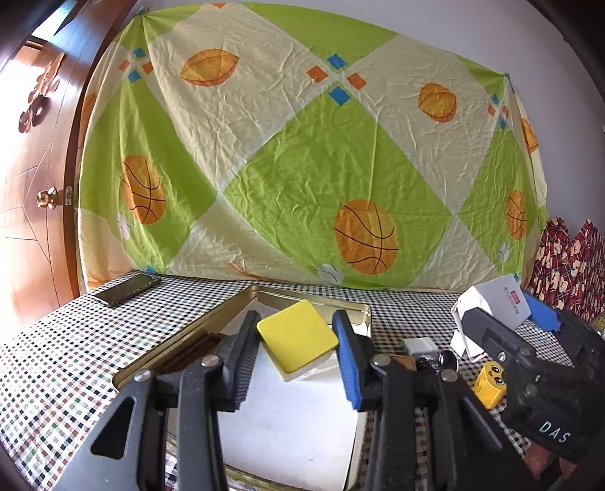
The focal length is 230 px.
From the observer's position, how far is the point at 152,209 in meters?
0.44

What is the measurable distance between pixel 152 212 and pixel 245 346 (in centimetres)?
48.5

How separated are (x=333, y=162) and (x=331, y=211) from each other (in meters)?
0.10

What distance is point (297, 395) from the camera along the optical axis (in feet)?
0.67

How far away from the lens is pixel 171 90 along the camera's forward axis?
365 millimetres

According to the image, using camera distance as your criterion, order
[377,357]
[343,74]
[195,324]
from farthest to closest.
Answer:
1. [343,74]
2. [195,324]
3. [377,357]

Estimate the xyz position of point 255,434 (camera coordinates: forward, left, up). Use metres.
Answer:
(0.149, 0.033, -0.148)

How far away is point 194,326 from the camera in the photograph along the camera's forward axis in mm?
242

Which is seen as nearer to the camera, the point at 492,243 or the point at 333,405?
the point at 333,405

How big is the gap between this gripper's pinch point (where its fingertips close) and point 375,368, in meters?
0.07

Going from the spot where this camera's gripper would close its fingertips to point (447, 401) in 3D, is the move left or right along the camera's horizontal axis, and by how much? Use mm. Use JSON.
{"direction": "right", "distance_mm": 48}

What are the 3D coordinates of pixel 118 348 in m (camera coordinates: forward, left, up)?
(0.221, 0.233, -0.119)

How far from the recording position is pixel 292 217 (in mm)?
461

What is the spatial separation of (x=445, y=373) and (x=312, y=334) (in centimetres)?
6.0

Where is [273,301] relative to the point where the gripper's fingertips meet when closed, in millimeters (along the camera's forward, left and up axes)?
(248, 37, -38)

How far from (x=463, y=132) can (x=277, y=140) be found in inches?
19.14

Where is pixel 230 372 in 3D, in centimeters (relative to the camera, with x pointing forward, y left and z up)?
(7.2, 2.3, -4.0)

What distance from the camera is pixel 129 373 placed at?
0.14 metres

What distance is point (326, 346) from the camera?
9.6 cm

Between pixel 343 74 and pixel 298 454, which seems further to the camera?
pixel 343 74

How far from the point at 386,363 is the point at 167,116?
592 mm

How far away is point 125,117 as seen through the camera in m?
0.37

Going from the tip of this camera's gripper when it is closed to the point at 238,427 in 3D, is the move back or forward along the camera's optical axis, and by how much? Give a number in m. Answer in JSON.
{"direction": "forward", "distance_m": 0.023}

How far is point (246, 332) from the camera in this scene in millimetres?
97

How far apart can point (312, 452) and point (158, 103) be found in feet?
2.21

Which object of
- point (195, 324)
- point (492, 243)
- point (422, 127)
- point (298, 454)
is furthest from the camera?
point (492, 243)
